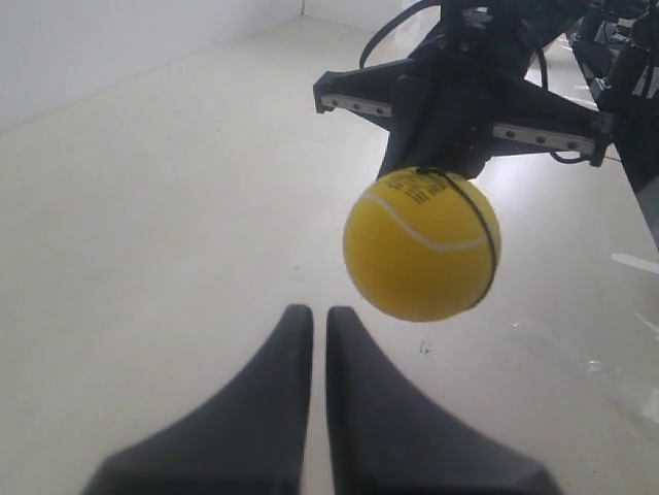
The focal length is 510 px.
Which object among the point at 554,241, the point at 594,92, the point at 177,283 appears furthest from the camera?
the point at 594,92

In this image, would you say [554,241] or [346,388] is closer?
[346,388]

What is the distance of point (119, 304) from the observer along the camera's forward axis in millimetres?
367

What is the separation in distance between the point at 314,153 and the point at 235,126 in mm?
110

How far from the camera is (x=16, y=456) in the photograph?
0.27 meters

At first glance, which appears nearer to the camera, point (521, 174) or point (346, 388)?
point (346, 388)

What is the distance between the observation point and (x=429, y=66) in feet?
0.90

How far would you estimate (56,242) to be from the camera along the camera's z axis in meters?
0.41

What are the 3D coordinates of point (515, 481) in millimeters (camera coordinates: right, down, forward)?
(19, 26, 52)

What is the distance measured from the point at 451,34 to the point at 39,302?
322mm

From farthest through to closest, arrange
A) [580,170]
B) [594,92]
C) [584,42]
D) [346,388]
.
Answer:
[584,42]
[594,92]
[580,170]
[346,388]

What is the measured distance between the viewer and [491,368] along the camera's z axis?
370 millimetres

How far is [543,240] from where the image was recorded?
52.9 cm

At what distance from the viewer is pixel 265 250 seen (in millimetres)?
444

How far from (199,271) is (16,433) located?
0.535 ft

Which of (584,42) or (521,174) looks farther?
(584,42)

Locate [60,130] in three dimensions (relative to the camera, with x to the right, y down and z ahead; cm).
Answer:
(-29.2, -10.3, 55.8)

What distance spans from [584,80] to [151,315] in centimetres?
108.2

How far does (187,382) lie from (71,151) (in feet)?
1.06

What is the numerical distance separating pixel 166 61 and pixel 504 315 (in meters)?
0.60

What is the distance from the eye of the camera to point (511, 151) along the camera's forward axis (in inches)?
11.16

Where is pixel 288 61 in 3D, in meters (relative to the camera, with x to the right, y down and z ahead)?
(-0.068, -0.288, 0.896)

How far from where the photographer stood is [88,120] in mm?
588
